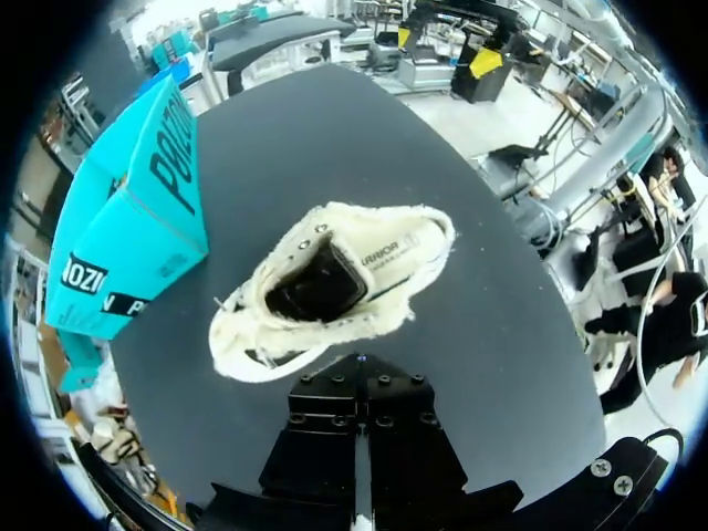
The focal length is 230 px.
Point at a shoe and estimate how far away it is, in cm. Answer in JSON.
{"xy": [308, 281], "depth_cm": 16.7}
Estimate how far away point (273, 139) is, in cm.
31.0
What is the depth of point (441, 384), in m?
0.216
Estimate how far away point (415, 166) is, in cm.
29.6
